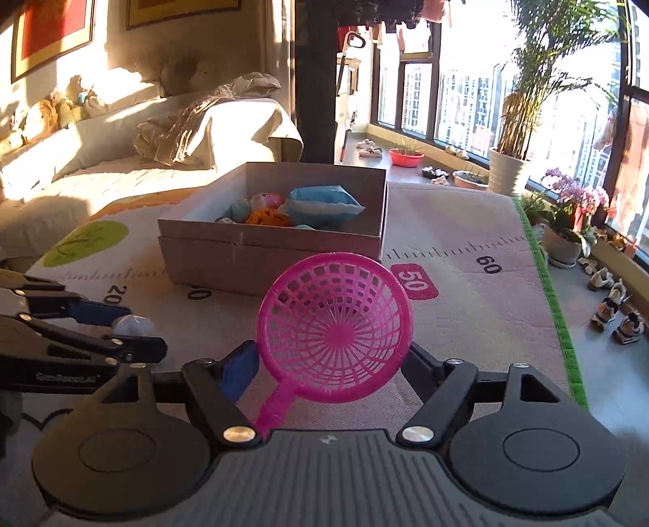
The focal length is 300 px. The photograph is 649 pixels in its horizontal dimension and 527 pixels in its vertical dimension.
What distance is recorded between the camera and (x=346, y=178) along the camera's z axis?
1.221 ft

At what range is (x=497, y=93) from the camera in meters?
2.00

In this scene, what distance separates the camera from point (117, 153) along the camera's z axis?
3.968 ft

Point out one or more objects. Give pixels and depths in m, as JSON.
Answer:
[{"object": "pink plastic strainer scoop", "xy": [335, 328], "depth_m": 0.142}]

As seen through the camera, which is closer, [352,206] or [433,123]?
[352,206]

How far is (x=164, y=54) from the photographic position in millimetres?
1130

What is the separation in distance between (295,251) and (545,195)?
6.557ft

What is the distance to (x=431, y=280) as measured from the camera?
0.928 feet

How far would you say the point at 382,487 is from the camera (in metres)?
0.04

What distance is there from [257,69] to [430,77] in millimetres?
2160

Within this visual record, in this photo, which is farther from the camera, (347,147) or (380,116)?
(380,116)

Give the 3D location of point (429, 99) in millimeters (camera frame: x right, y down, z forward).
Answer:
(1073, -1864, 2701)

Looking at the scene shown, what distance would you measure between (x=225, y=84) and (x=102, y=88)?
83.7 centimetres

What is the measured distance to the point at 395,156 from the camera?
2.66 metres

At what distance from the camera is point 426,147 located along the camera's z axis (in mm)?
2767

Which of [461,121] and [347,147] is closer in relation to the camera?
[461,121]

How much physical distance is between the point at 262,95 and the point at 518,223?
3.475ft

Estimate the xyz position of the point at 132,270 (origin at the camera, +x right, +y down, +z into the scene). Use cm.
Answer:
(-21.9, -0.5, 28.9)
